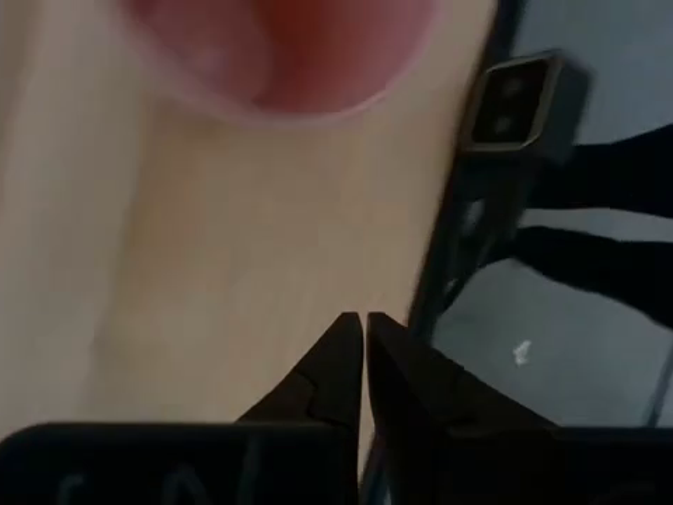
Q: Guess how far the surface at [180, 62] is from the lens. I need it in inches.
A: 7.7 in or so.
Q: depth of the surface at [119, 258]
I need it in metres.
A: Around 0.196 m.
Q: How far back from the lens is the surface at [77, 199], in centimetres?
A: About 18.5 cm from the camera.
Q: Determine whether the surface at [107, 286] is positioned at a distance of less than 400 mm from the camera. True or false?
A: True.
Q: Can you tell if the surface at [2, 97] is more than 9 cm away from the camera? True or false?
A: True.
